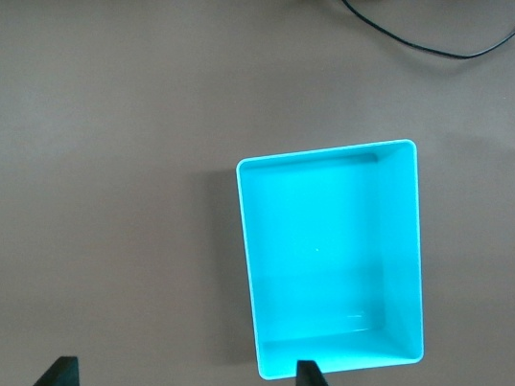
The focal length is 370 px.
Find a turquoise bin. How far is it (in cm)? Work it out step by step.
Location: (331, 215)
Edges: (248, 269), (419, 250)
Apparent span = √((419 - 248)² + (269 - 250)²) = 172 px
Actual span ≈ 25.6 cm
Depth = focal length · actual span / apparent span = 370 · 25.6 / 172 = 55.1 cm
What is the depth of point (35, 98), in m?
0.579
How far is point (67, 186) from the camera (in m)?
0.599
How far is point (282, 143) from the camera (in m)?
0.587
